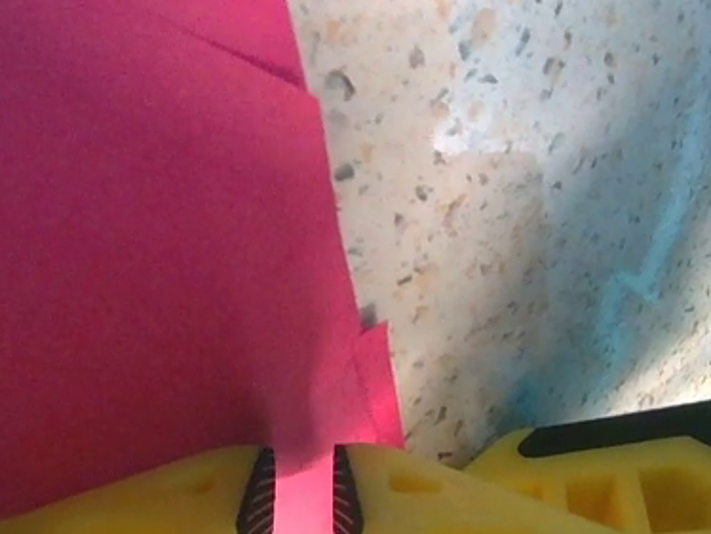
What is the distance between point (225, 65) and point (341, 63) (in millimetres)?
16

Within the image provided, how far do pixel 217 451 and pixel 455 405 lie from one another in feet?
0.164

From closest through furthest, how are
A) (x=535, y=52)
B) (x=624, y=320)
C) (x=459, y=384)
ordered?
(x=535, y=52), (x=459, y=384), (x=624, y=320)

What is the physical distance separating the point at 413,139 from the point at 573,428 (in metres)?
0.063

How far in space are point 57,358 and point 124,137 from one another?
21 millimetres

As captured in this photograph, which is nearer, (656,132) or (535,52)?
(535,52)

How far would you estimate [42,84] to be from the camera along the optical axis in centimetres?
5.5

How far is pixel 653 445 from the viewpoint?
4.74 inches

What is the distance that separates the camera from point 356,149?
84 millimetres

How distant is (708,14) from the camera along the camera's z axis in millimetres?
129

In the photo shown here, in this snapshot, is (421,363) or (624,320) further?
(624,320)

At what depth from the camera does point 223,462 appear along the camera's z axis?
8.2cm

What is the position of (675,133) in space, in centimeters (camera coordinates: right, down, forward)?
(5.8, -2.5, 13.9)

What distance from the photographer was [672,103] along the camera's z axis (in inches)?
5.24

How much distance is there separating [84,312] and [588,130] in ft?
0.274

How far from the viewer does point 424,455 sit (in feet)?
0.408

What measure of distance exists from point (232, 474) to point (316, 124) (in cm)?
3.8

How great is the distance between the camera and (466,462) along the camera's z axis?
13.6 centimetres

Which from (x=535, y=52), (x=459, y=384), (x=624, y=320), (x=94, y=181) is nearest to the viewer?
(x=94, y=181)

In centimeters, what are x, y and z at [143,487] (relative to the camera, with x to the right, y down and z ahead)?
(-2.2, 2.3, 7.6)

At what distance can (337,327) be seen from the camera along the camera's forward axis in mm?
91

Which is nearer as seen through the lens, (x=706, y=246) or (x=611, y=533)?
(x=611, y=533)

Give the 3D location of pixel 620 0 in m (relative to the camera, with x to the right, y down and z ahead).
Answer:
(0.039, -0.039, 0.109)
